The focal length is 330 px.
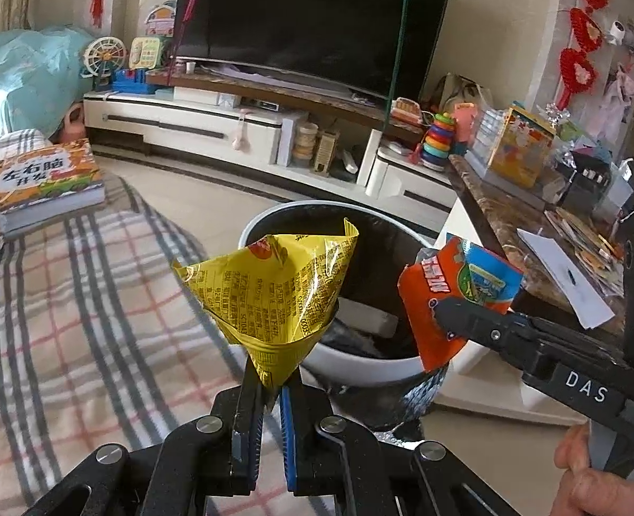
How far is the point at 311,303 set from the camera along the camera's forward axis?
0.313 ft

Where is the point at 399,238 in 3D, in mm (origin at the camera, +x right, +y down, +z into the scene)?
(90, -22, 348)

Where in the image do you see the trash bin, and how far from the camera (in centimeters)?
(362, 371), 19.7 centimeters

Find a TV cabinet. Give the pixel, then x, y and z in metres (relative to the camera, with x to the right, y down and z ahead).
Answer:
(231,128), at (-0.356, -0.570, 1.306)

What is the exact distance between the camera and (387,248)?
0.36m

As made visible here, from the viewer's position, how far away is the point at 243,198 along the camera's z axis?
133.6 cm

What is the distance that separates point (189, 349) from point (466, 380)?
2.473 feet

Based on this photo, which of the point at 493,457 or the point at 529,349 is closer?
the point at 529,349

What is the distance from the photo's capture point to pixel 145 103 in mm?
1287

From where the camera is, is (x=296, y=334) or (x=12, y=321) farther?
(x=12, y=321)

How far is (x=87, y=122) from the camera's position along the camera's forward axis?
1.38 m

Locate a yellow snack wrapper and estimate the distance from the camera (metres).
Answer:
(273, 297), 0.096 metres

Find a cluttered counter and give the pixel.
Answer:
(547, 228)

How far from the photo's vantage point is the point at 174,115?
51.46 inches

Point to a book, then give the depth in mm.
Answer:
(41, 186), 254 mm

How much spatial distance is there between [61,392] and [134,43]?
186.7 centimetres

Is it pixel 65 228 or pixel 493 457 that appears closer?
pixel 65 228

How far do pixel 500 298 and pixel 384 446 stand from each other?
13.3 cm

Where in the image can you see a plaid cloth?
(20,355)

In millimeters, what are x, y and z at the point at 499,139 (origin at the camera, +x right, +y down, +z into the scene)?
(521, -332, 765)

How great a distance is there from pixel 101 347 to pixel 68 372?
0.098 feet

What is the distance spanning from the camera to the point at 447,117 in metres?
1.16

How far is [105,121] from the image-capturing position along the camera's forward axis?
136.7 centimetres
